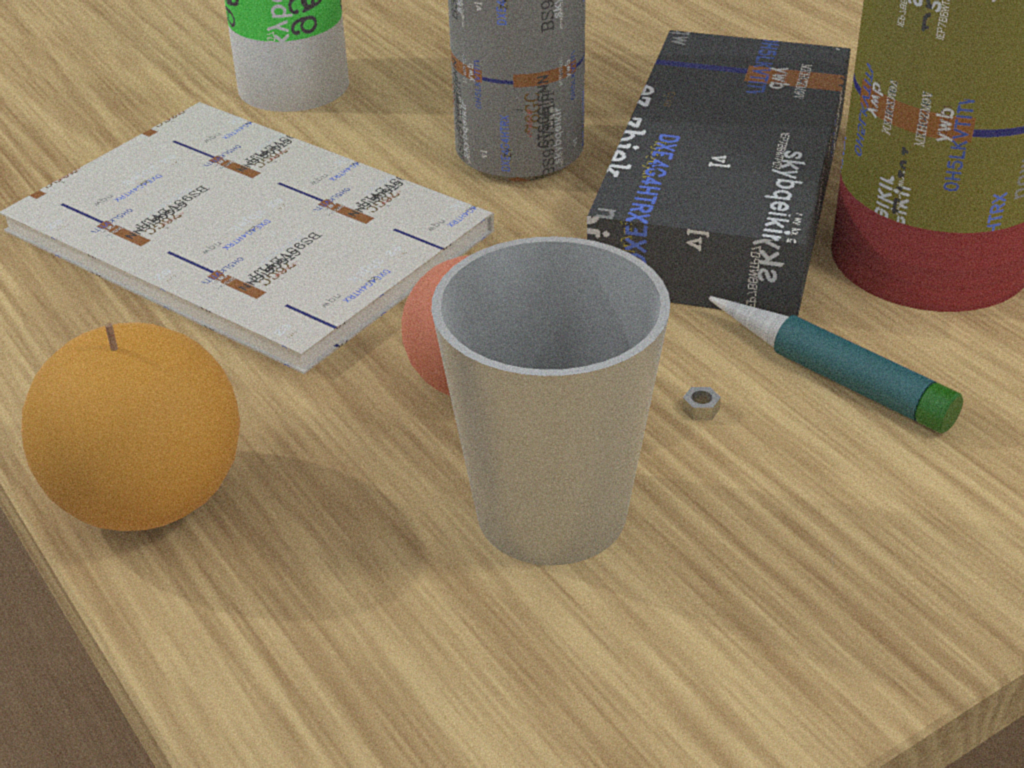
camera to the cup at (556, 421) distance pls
18.6 in.

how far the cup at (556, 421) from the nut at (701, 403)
5.3 in.

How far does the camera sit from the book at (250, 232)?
26.7 in.

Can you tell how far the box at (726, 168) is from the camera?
25.9 in.

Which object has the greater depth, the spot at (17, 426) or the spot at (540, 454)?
The spot at (17, 426).

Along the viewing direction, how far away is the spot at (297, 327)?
24.5 in.

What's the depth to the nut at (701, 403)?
23.4 in.

